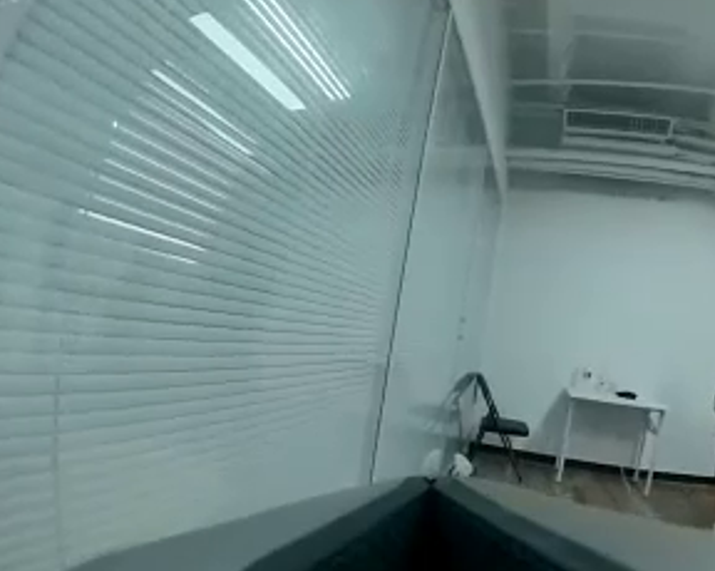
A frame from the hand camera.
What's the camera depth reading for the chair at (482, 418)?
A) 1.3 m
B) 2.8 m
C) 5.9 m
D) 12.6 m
B) 2.8 m
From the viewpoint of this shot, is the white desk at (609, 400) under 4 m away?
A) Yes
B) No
A) Yes
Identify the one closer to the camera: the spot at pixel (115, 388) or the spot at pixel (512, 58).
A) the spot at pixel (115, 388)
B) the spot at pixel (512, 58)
A) the spot at pixel (115, 388)
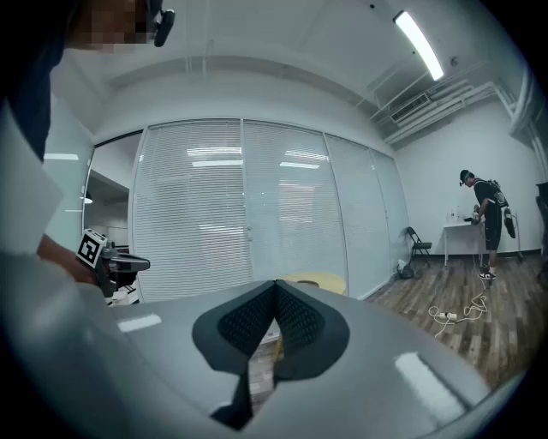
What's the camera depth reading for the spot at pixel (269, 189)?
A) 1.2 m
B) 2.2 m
A) 1.2 m
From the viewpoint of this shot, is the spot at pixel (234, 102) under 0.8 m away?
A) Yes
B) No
B) No
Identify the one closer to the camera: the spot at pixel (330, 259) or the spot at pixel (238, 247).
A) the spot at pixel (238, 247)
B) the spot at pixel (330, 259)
A) the spot at pixel (238, 247)
